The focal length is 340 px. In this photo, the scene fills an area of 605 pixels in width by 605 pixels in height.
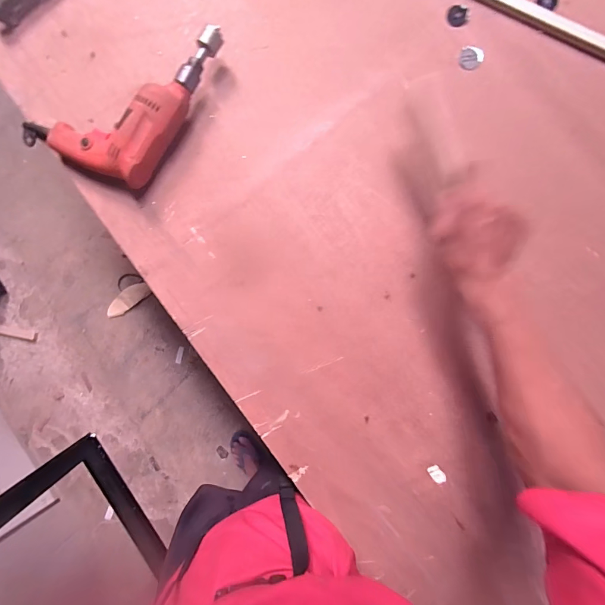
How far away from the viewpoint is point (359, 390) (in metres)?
0.527

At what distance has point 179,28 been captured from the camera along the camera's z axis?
56.5cm

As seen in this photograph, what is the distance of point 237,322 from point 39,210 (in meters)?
1.392

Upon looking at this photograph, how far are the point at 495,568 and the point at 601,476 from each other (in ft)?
0.942

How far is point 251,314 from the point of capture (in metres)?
0.547

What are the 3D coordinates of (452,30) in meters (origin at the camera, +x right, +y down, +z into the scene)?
(0.232, -0.424, 0.539)

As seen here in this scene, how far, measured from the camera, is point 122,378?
4.584 ft

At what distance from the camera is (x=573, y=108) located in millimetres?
516

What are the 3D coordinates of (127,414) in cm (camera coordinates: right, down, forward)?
(-71.4, 45.4, 137.5)

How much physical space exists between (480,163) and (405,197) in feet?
0.407

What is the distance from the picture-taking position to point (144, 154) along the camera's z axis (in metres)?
0.506

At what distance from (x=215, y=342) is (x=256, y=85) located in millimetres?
421

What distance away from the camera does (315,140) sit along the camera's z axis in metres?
0.551

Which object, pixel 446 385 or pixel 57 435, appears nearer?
pixel 446 385

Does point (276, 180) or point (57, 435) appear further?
point (57, 435)

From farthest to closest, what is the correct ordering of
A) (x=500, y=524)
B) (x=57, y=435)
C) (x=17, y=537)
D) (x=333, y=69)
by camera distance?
(x=57, y=435)
(x=17, y=537)
(x=333, y=69)
(x=500, y=524)

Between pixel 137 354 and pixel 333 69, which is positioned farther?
pixel 137 354

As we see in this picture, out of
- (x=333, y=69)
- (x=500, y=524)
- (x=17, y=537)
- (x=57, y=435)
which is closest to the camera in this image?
(x=500, y=524)

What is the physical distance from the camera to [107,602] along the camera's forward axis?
128.5cm

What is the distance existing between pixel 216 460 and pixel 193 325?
39.51 inches

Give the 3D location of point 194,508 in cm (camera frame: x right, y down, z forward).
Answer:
(-26.9, 50.7, 84.2)

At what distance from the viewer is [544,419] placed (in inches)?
13.45

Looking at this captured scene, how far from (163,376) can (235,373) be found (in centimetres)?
97.2
